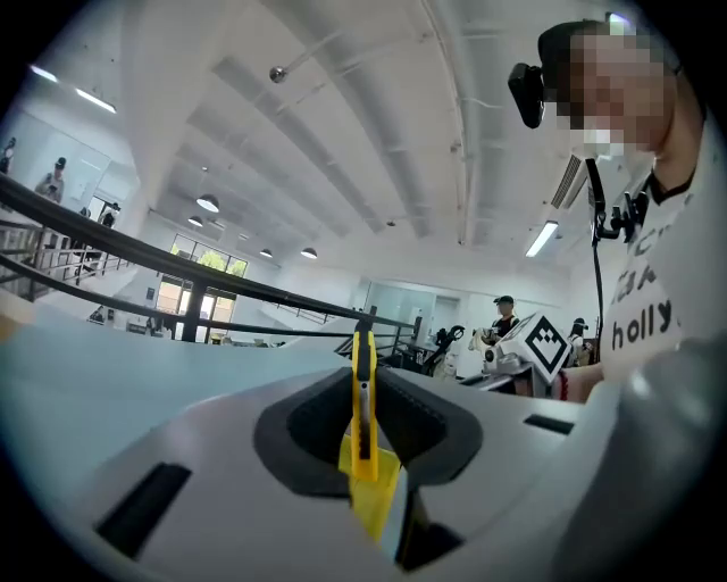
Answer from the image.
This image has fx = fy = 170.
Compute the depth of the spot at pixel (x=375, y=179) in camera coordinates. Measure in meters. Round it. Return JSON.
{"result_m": 3.2}
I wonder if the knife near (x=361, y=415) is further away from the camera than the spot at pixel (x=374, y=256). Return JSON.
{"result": false}
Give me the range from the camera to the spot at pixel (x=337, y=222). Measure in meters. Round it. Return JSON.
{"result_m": 5.1}
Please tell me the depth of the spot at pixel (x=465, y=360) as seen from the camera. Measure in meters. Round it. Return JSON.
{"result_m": 3.7}
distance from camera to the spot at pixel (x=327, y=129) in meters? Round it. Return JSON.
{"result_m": 2.3}
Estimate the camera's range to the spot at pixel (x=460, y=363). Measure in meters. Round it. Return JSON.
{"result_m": 3.8}
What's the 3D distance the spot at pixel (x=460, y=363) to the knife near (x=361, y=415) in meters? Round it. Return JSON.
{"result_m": 4.8}
